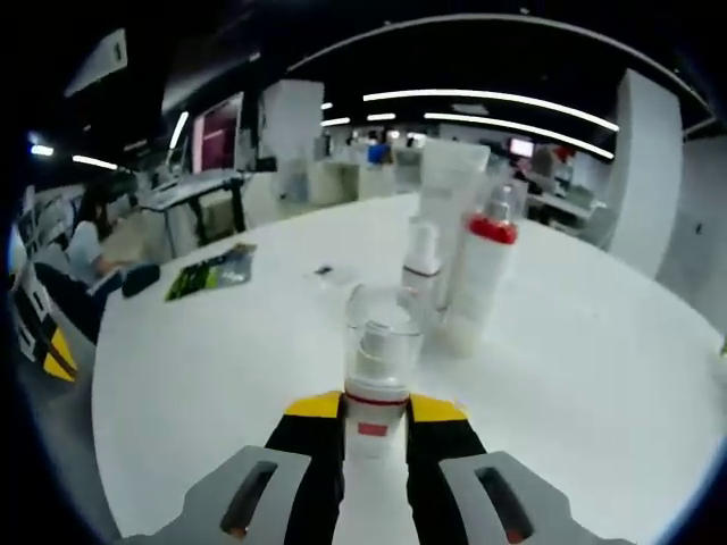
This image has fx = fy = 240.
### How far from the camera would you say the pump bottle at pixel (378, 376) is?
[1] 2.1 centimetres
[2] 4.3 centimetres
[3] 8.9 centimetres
3

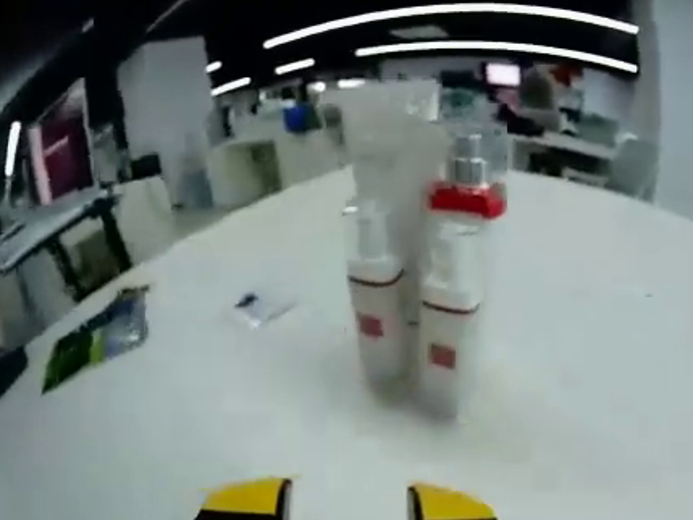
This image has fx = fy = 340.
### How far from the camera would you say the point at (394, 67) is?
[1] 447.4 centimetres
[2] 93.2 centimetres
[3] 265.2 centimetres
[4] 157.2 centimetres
1

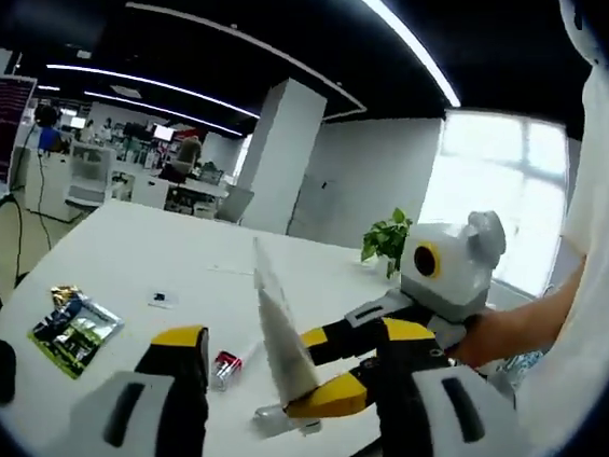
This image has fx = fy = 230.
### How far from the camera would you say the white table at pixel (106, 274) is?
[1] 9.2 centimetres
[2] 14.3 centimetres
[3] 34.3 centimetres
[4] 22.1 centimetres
3

